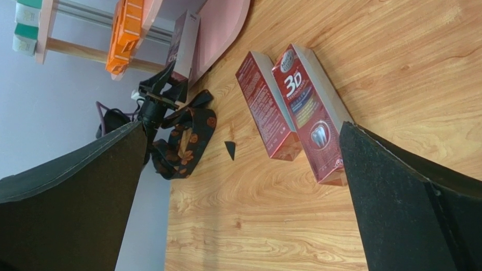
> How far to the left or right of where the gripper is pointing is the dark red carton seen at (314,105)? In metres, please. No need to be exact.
About 0.09 metres to the right, I think.
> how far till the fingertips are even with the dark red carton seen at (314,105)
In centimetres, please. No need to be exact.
Looks like 17 centimetres.
